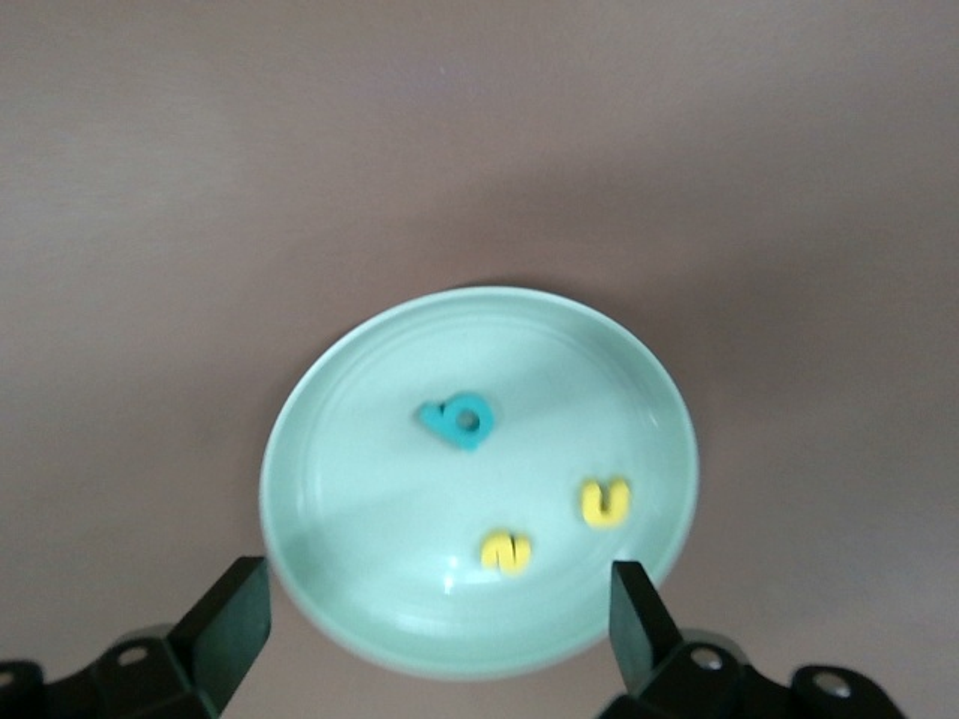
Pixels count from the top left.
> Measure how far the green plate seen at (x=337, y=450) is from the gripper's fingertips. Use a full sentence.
The gap between the jaw tips and the green plate is about 4.9 inches.
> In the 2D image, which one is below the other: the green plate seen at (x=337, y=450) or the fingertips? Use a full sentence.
In the 2D image, the fingertips are below the green plate seen at (x=337, y=450).
